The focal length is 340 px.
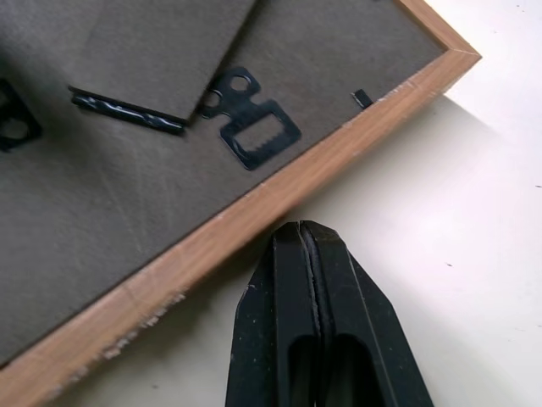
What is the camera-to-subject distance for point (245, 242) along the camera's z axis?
80mm

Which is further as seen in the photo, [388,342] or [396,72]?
[396,72]

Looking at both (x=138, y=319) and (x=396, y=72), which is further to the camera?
(x=396, y=72)

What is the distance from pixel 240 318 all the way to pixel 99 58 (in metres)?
0.085

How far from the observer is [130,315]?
0.071 meters

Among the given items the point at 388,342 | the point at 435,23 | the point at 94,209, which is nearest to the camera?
the point at 388,342

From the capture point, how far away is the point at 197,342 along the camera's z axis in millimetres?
85

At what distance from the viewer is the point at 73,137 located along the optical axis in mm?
90

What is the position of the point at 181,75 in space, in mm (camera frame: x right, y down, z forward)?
(-25, -38, 98)

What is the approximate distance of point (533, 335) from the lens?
0.313 feet

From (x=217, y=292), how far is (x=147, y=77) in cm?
6.4

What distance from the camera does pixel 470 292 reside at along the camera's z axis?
0.100 m

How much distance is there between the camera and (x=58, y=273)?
3.01 inches

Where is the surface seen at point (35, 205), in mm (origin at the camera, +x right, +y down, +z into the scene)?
(-58, 1, 82)

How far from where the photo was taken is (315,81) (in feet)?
0.347

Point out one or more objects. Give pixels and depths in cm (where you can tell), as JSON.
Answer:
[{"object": "easel stand", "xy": [162, 51], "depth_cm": 9.8}, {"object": "small sawtooth hanger", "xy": [255, 127]}]

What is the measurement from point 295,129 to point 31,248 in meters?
0.075

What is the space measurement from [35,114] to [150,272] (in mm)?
58
